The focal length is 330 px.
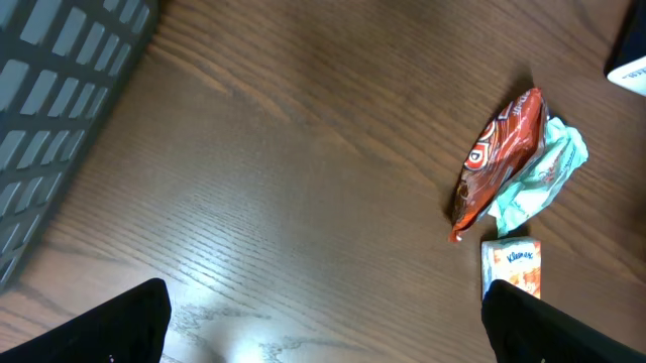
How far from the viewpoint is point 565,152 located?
0.990 feet

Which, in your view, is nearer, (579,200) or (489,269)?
(489,269)

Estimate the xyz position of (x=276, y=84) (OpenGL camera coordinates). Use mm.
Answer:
(-46, 92, -307)

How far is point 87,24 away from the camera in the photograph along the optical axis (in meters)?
0.18

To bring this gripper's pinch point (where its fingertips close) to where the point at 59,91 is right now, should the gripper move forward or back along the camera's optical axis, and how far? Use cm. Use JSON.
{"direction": "forward", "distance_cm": 9.3}

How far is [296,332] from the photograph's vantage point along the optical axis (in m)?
0.33

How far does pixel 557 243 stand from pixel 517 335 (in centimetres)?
35.0

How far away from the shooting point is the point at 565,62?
340mm

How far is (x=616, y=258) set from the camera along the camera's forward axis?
370 millimetres

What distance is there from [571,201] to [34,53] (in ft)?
1.52

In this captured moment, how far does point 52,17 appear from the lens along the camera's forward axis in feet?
0.51

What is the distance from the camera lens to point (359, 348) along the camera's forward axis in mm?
341

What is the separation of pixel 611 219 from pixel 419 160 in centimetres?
23.7

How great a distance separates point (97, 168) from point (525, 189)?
0.39m

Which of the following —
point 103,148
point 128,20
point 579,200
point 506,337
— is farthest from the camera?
point 579,200

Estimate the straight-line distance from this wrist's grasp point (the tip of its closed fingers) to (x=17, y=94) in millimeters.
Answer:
180

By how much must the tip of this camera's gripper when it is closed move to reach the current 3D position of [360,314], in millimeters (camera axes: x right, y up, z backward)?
(37, -103, -243)

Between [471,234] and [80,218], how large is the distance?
15.05 inches

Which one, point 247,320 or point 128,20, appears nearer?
point 128,20

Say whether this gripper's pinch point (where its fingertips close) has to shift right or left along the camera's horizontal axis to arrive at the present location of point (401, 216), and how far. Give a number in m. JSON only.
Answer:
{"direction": "right", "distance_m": 0.078}

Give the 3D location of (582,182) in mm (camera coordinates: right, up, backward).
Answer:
(282, 0, -356)

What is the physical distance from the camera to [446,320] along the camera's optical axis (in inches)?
13.80

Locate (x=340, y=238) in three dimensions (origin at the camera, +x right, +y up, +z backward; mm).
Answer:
(15, -56, -328)

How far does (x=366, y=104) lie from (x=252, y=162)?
12.3 centimetres

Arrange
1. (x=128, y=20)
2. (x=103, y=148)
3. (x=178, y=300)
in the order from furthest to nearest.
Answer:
(x=178, y=300) → (x=103, y=148) → (x=128, y=20)

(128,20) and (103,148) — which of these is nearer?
(128,20)

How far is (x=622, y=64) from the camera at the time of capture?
325 mm
